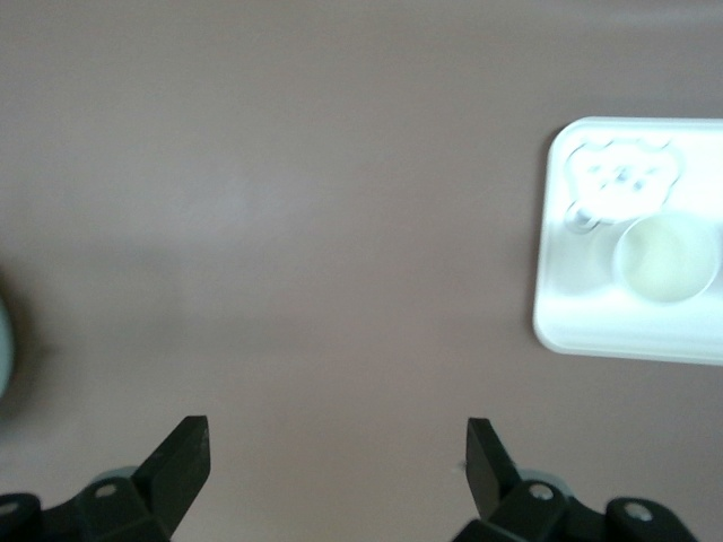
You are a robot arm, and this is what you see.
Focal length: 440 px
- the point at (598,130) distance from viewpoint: 408 millimetres.
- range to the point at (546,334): 432 millimetres.
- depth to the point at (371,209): 449 millimetres.
